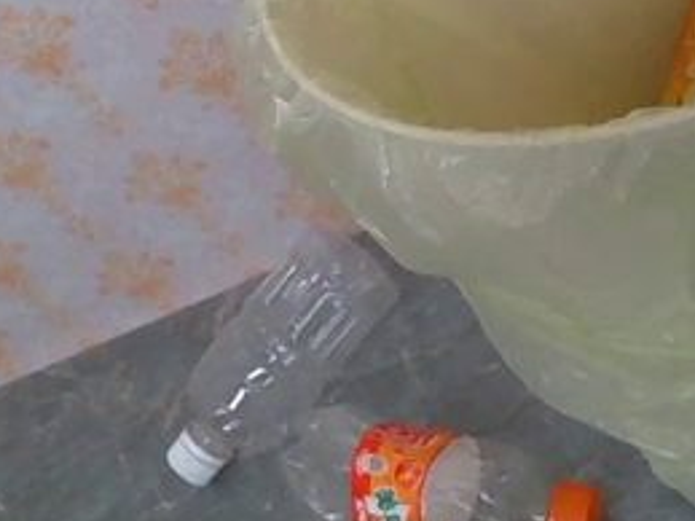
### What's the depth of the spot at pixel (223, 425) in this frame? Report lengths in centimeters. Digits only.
59.8

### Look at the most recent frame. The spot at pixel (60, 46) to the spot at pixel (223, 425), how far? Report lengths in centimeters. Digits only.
22.8

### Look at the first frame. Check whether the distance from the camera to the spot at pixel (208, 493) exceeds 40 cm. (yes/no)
yes

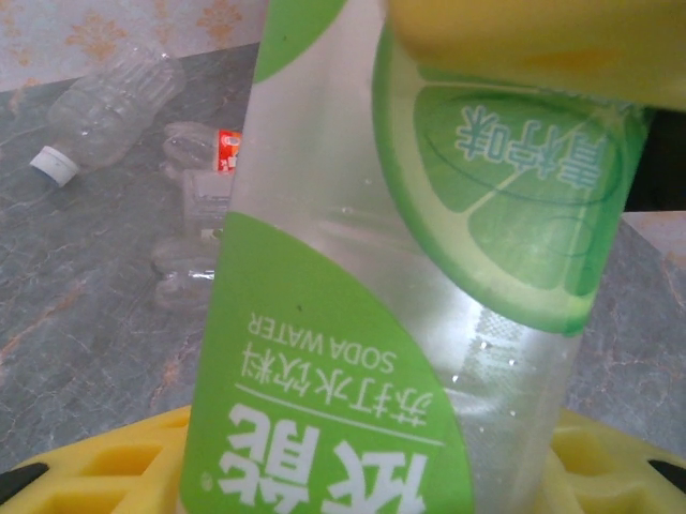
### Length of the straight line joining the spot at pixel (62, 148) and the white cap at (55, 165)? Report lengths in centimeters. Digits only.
1.7

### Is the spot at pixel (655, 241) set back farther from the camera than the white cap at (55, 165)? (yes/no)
yes

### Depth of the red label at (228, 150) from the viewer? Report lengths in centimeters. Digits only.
37.3

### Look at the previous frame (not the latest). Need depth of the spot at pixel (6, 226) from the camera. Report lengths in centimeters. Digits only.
67.4

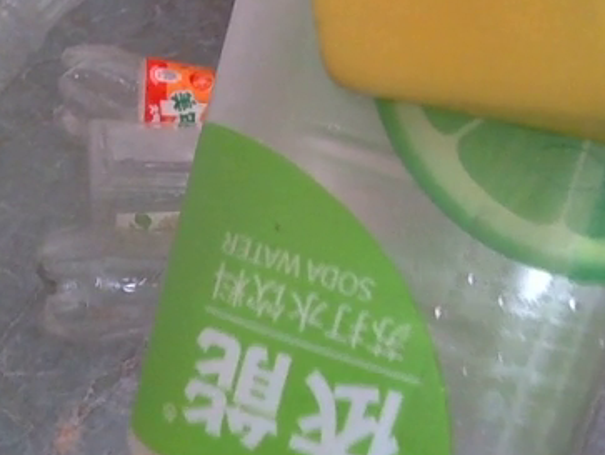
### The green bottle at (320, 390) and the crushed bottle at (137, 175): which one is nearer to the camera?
green bottle

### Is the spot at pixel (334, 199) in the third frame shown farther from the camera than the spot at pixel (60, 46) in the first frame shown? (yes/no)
no

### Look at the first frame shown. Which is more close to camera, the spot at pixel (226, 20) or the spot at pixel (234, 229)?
spot at pixel (226, 20)

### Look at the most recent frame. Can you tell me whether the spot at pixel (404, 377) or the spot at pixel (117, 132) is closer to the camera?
spot at pixel (404, 377)

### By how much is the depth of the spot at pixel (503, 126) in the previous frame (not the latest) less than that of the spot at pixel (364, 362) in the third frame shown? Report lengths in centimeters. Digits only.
2.3

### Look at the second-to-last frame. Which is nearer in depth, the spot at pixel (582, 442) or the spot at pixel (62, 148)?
spot at pixel (582, 442)

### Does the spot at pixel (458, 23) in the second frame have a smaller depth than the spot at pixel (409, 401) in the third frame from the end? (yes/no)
yes

